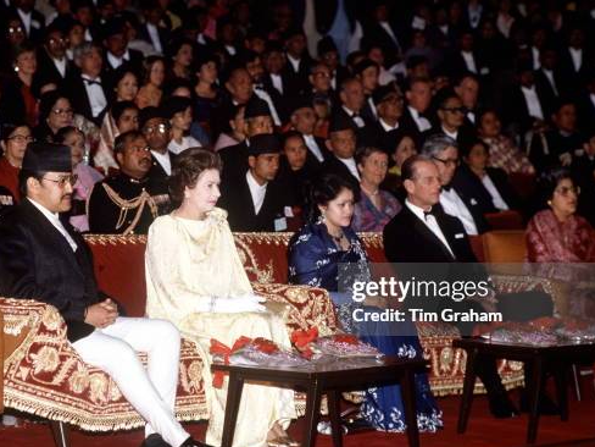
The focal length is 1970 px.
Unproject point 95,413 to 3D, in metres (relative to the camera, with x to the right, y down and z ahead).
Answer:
(-0.92, 0.86, 8.94)

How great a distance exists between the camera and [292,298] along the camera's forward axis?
10.6m

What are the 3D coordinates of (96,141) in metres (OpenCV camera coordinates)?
(-1.51, -0.62, 14.82)

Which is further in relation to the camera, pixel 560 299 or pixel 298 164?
pixel 298 164

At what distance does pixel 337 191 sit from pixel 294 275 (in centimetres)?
58

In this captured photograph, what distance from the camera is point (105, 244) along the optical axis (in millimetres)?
10688

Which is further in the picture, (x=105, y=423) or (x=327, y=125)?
(x=327, y=125)

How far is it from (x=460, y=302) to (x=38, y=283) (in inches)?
127

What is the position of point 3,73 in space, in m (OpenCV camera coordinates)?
(-2.33, -1.18, 15.56)

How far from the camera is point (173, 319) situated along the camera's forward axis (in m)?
9.82

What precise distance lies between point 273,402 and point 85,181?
3999 mm

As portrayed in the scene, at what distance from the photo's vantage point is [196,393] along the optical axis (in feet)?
31.3

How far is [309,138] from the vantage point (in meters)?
16.7

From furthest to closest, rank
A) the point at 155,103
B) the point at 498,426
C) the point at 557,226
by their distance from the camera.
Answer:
1. the point at 155,103
2. the point at 557,226
3. the point at 498,426

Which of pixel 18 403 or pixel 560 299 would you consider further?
pixel 560 299

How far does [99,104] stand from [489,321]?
598 cm

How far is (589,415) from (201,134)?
591cm

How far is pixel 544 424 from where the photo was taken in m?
10.8

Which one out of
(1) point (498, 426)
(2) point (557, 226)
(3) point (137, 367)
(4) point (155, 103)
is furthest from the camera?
(4) point (155, 103)

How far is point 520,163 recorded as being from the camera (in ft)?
61.6

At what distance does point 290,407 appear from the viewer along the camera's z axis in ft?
32.4

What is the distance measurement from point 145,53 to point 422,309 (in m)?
7.95

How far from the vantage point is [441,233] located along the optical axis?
1178cm
